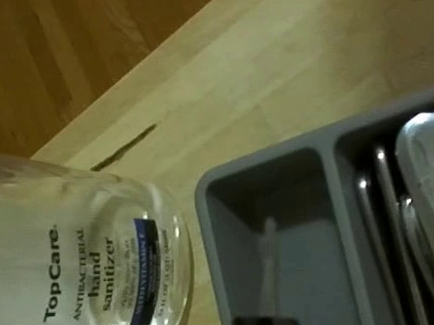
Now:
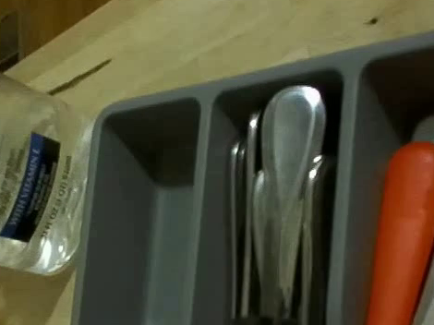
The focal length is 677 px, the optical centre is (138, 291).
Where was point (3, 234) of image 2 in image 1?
[130, 324]
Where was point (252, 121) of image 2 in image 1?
[379, 155]
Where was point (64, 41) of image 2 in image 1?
[91, 117]
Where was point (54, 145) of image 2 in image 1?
[152, 224]
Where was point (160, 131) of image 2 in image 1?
[254, 184]
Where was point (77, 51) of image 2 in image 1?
[111, 124]
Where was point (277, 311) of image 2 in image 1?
out of view
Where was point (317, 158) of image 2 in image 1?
out of view
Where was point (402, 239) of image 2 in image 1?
out of view
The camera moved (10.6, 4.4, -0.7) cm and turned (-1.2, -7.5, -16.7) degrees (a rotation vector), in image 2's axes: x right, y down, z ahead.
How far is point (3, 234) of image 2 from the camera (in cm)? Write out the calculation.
Match in image 1: (130, 324)
Lens distortion: small
Corrected for the turn = (130, 324) rotated by (1.2, 7.5, 16.7) degrees = (211, 319)
Parallax in x = 211 − 3 = 208 px
Pixels from centre = 211 − 138 = 73 px
Depth = (focal length × move right − pixels from centre × move ahead) / parallax = (677 × 10.6 − 73 × (-0.7)) / 208 = (7176.2 − (-51.1)) / 208 = 7227.3 / 208 = 34.7 cm
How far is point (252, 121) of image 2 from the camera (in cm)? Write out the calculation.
Match in image 1: (379, 155)
Lens distortion: small
Corrected for the turn = (379, 155) rotated by (1.2, 7.5, 16.7) degrees = (518, 225)
Parallax in x = 518 − 252 = 266 px
Pixels from centre = 518 − 138 = 380 px
Depth = (focal length × move right − pixels from centre × move ahead) / parallax = (677 × 10.6 − 380 × (-0.7)) / 266 = (7176.2 − (-266)) / 266 = 7442.2 / 266 = 28.0 cm
